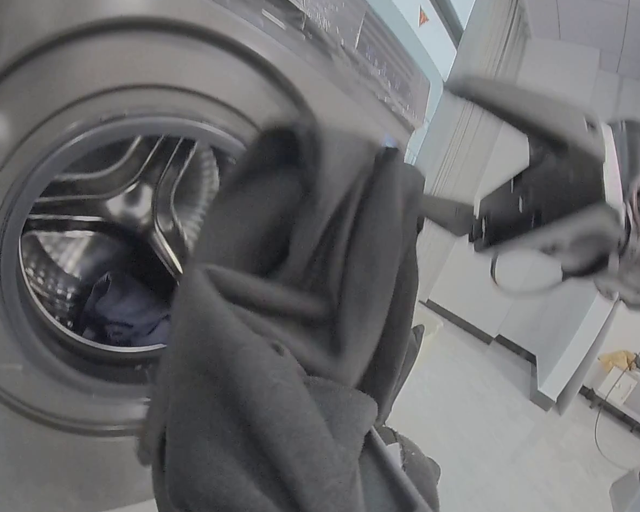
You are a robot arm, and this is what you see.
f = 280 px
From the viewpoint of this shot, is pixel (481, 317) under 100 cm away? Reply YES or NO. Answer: NO
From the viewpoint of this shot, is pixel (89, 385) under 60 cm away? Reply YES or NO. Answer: YES
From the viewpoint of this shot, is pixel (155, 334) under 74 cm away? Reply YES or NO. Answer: YES
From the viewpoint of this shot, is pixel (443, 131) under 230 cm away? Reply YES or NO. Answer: YES
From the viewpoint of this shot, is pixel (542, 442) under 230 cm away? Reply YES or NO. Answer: YES
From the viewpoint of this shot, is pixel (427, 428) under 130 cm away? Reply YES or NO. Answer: YES
